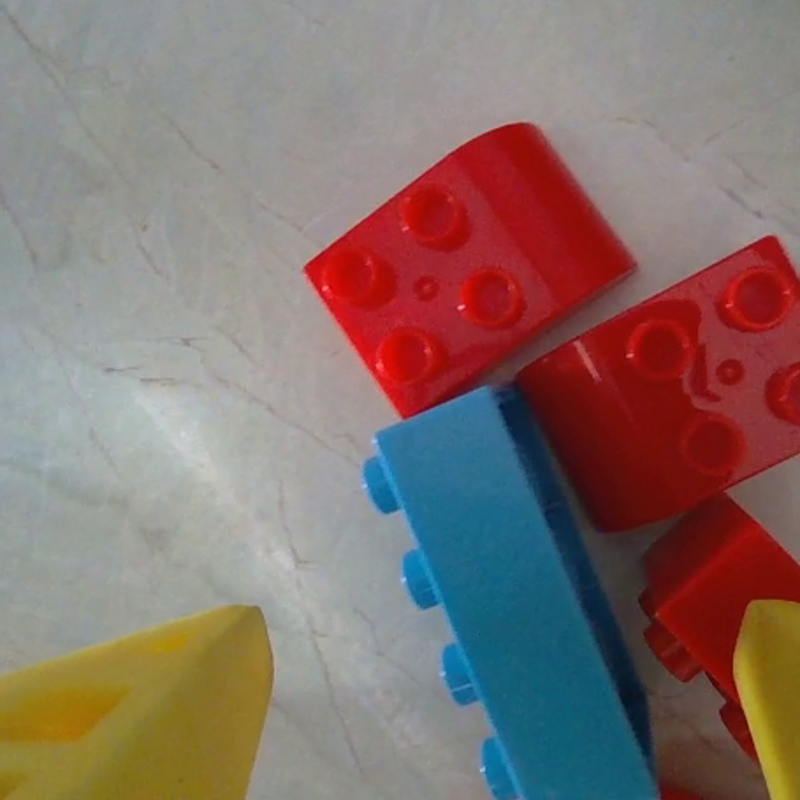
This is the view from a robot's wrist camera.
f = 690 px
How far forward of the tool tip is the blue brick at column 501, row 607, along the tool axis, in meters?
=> 0.006 m
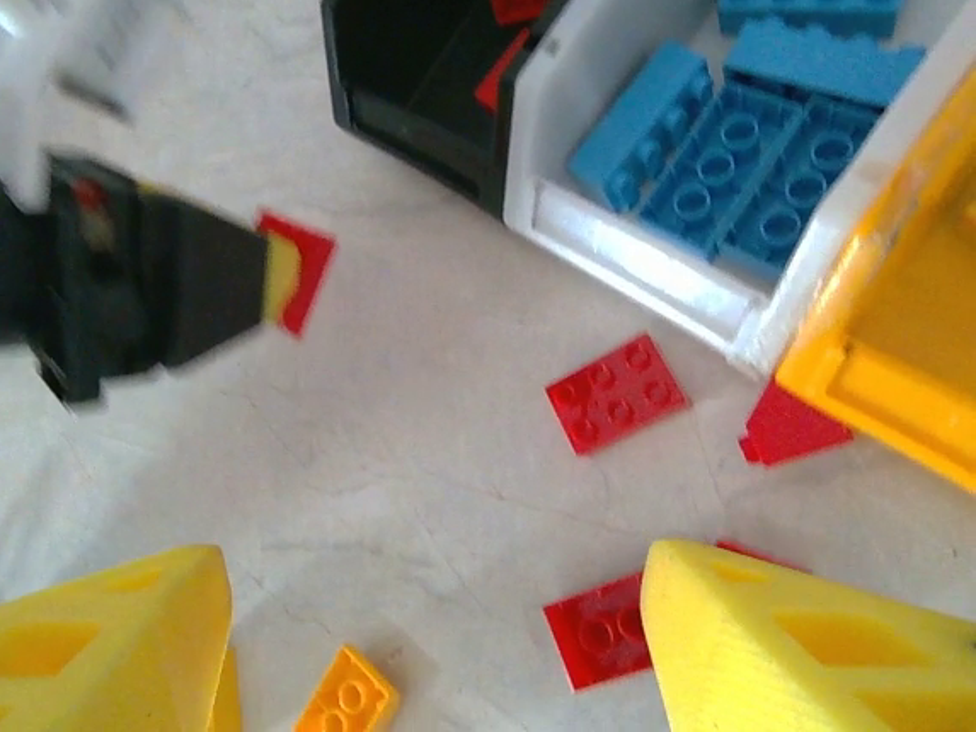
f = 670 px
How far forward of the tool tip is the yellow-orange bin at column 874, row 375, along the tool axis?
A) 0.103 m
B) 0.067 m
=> A
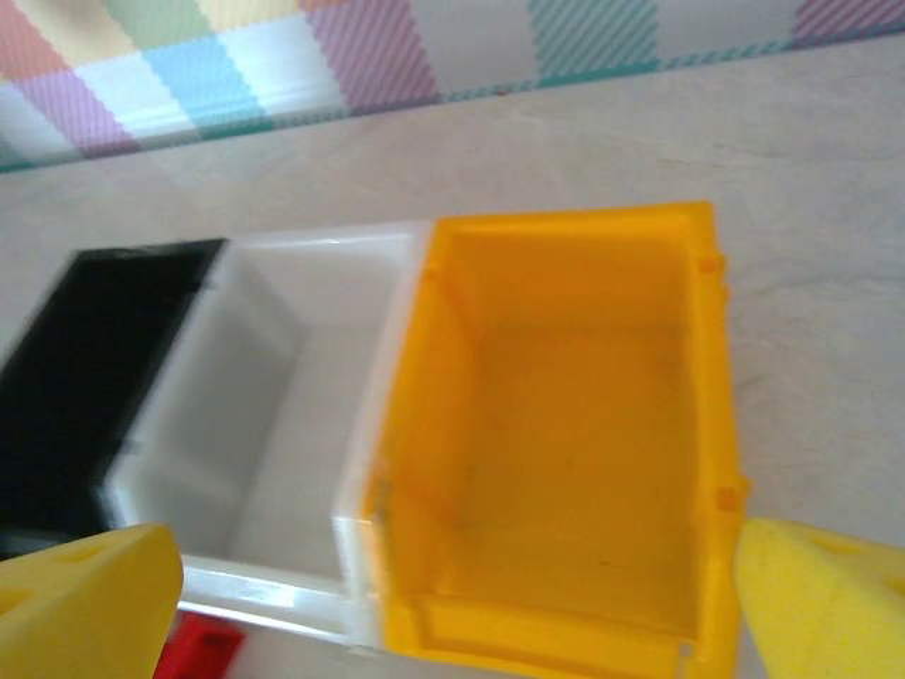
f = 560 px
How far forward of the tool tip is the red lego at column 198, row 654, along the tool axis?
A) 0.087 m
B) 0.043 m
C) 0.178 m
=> A
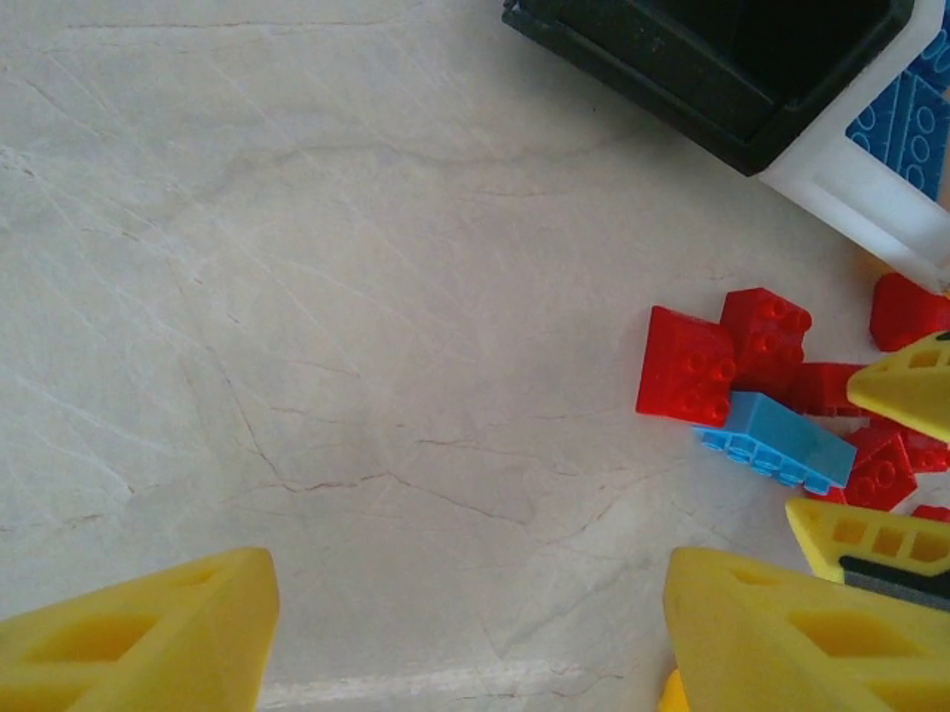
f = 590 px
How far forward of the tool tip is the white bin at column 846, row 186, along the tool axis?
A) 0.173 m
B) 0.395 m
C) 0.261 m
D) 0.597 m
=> A
